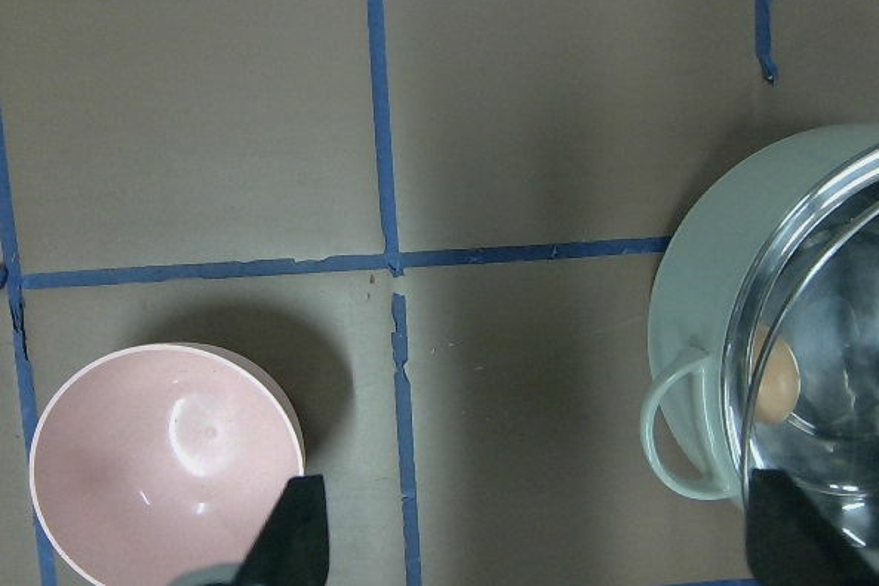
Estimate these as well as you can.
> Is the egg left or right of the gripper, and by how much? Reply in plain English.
The horizontal offset in the image from the tool tip to the egg is 6.2 in to the right.
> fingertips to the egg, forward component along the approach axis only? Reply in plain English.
In the pointing direction, the distance still to close between the jaws and the egg is 8.9 in.
